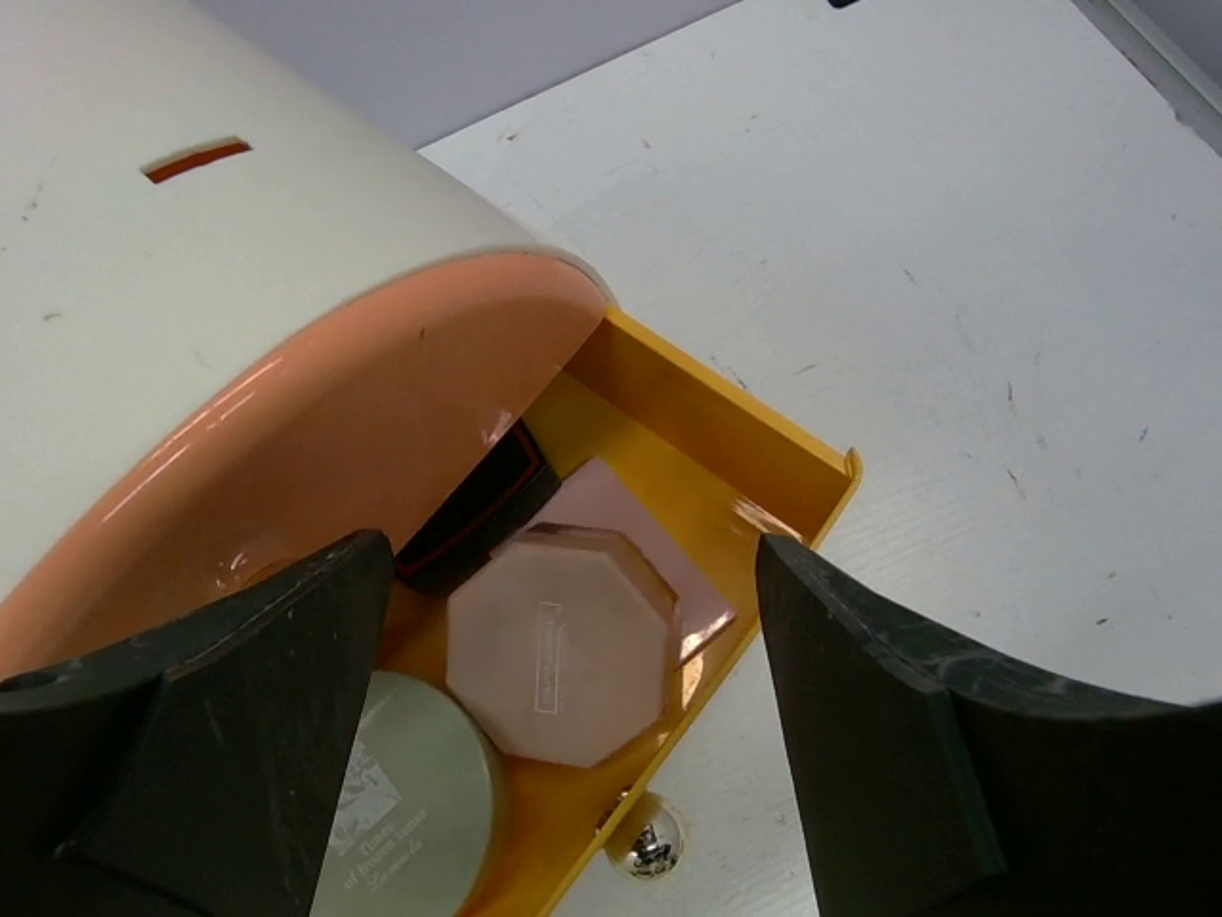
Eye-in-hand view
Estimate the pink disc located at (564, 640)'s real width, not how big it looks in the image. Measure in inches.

Close to 2.7 in.

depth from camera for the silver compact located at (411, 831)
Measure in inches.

About 7.9 in.

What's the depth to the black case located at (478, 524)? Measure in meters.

I'd say 0.244 m.

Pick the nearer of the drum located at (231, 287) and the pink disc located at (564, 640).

The drum is closer.

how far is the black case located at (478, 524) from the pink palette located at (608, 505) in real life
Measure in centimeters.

~4.5 cm

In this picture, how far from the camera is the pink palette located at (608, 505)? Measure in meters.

Depth: 0.259 m.

